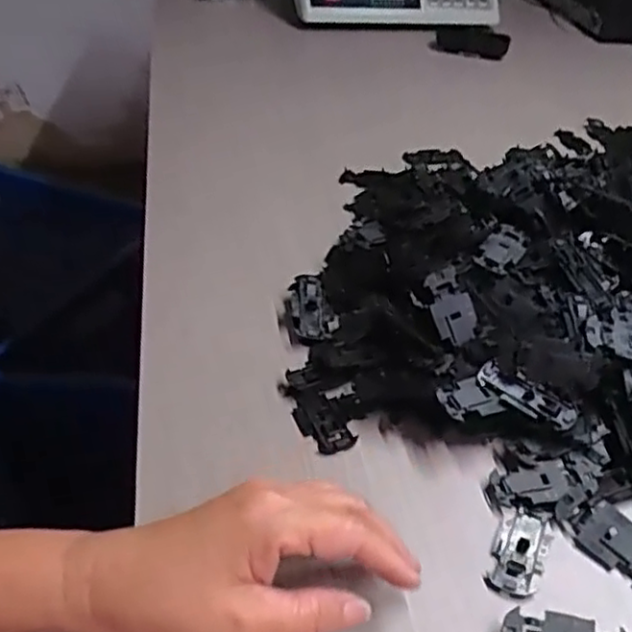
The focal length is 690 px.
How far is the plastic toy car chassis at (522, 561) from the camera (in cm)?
38.3
